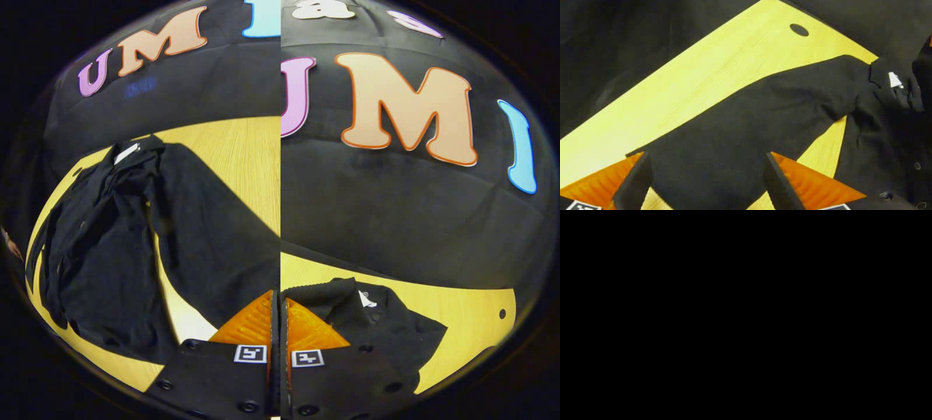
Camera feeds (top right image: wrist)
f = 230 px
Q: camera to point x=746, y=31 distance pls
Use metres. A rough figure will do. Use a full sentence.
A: The image puts point x=746, y=31 at a depth of 0.41 m.
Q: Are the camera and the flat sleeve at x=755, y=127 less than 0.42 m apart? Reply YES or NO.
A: YES
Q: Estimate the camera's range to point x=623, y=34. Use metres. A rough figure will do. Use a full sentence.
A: The distance from the camera to point x=623, y=34 comes out to 0.60 m.
